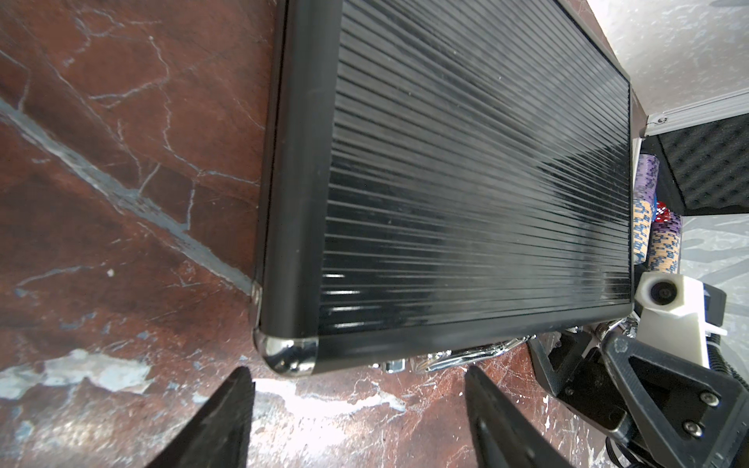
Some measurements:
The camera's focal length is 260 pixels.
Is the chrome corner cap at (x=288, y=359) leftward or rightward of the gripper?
left
